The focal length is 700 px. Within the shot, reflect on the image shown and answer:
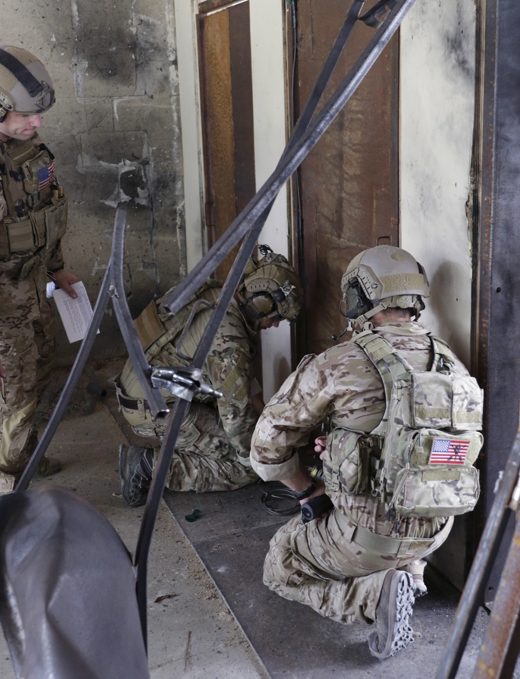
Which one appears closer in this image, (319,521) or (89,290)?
(319,521)

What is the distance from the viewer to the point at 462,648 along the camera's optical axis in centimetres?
92

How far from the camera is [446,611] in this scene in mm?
2633

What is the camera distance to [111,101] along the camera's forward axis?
5.23m

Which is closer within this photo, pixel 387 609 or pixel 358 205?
pixel 387 609

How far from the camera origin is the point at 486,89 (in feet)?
7.11

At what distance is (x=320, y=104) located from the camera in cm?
354

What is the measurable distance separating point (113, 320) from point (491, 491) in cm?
386

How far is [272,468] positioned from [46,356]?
2.10 meters

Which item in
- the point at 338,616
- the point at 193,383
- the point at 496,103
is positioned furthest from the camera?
the point at 338,616

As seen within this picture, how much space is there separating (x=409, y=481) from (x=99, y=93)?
13.4 feet

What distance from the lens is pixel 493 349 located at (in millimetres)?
2361

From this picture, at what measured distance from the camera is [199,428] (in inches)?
147

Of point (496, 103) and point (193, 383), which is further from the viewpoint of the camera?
point (496, 103)

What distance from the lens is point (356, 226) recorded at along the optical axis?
3.28 m

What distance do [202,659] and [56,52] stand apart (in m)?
4.26

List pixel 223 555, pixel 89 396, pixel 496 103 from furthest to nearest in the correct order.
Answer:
1. pixel 89 396
2. pixel 223 555
3. pixel 496 103

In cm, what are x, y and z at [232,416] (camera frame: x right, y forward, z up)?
(-14, 350, -39)

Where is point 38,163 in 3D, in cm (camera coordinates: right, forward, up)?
(-114, 358, 91)

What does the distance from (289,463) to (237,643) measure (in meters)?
0.68

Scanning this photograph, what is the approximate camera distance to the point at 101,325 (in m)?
5.55

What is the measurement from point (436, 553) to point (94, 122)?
3.98 meters

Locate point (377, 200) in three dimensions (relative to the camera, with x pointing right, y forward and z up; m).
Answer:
(0.52, 3.05, 0.61)
